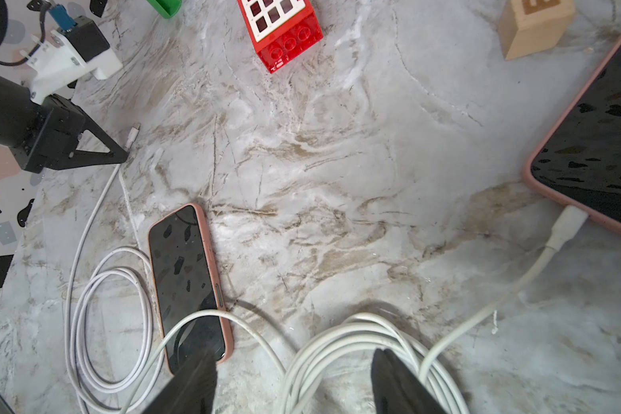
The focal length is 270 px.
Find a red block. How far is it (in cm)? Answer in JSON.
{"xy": [272, 0], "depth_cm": 26.0}
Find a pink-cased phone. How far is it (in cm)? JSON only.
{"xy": [559, 195], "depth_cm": 16.7}
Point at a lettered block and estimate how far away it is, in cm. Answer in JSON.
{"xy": [540, 10], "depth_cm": 17.2}
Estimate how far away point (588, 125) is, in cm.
16.7
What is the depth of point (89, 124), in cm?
29.5
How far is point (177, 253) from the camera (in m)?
0.276
